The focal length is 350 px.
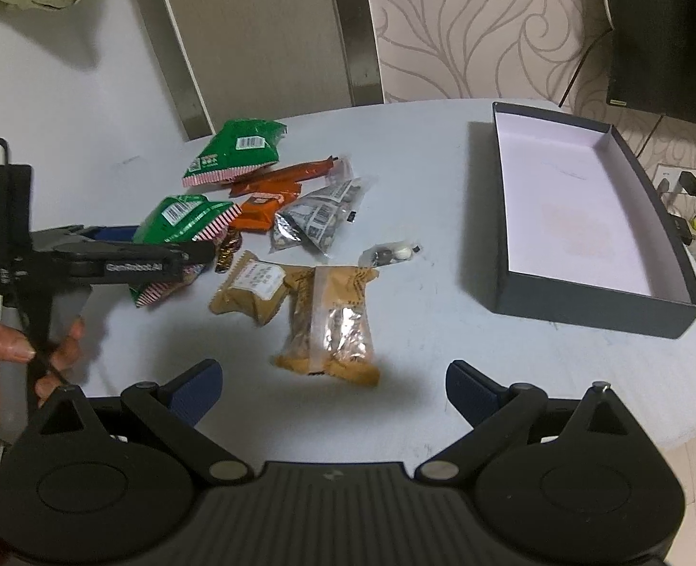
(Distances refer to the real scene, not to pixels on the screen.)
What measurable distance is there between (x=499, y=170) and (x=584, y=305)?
5.76 inches

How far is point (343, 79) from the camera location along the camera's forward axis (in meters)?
0.538

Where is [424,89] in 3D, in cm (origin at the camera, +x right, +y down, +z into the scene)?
(14.7, -36.3, 59.2)

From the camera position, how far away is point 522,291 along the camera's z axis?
20.9cm

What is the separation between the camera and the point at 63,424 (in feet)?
0.207

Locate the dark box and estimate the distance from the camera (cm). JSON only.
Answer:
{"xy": [594, 311], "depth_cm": 20.0}

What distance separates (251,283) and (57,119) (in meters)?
0.597

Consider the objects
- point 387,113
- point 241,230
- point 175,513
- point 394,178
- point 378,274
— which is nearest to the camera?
point 175,513

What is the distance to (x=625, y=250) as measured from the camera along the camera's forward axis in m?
0.247

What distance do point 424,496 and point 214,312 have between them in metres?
0.245

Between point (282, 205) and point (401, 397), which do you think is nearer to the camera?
point (401, 397)

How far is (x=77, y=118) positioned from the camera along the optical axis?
1.628 feet

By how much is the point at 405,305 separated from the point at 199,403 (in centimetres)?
17.3

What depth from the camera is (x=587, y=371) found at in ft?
0.628

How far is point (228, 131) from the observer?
371 mm

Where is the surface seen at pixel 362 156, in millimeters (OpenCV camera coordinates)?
(17, -148, 399)

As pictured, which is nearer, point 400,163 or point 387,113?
point 400,163

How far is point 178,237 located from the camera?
0.248 meters
